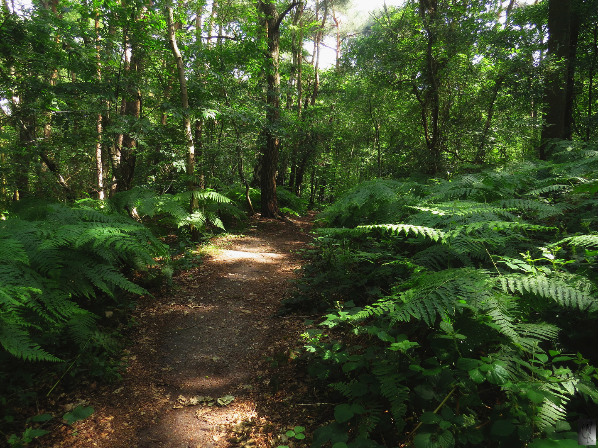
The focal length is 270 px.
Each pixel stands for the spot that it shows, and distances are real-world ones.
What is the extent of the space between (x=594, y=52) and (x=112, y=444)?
1278cm

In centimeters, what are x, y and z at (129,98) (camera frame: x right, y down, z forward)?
(-358, -266, 580)

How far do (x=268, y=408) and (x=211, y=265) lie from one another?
3436 millimetres

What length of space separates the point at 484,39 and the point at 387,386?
8.66 meters

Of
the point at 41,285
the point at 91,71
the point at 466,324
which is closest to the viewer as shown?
the point at 466,324

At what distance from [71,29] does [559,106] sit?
10.5m

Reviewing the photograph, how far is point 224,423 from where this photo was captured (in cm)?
220

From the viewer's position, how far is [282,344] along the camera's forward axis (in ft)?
9.81

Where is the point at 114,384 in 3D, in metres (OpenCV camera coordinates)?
(-1.74, 1.51, 2.58)

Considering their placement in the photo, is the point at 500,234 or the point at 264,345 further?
the point at 264,345

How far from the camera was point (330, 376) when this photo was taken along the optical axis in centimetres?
222

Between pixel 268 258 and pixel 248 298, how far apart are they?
5.88 ft

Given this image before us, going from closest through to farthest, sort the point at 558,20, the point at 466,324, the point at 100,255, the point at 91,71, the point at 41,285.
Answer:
1. the point at 466,324
2. the point at 41,285
3. the point at 100,255
4. the point at 91,71
5. the point at 558,20

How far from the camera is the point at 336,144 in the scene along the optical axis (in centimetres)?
1741

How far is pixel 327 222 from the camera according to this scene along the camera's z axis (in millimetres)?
6457

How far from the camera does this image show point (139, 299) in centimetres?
390

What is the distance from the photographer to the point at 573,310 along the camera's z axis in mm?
1688

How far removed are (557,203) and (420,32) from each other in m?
6.61

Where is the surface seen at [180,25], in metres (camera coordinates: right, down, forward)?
(-3.75, -6.32, 8.70)

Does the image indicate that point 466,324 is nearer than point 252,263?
Yes

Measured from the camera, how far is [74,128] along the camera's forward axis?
5.82 m

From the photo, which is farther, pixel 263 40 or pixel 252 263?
pixel 263 40

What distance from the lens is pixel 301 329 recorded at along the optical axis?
3119 mm
